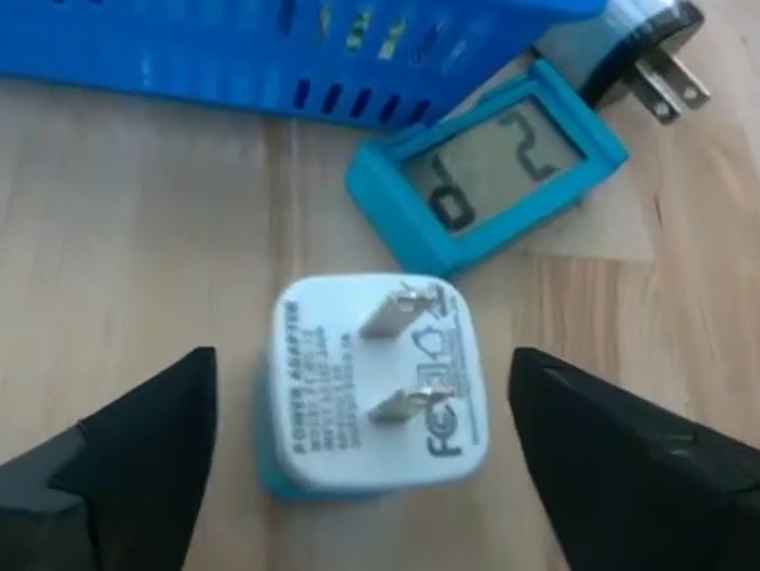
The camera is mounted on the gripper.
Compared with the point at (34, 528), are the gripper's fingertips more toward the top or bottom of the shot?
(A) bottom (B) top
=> (B)
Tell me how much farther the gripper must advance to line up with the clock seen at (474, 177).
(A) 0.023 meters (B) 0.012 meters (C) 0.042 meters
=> (C)
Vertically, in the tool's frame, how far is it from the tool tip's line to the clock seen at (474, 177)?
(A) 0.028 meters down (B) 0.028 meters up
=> (B)
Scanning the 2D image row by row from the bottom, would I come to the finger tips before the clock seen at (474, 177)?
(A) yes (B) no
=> (A)
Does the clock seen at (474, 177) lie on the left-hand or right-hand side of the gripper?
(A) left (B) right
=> (B)
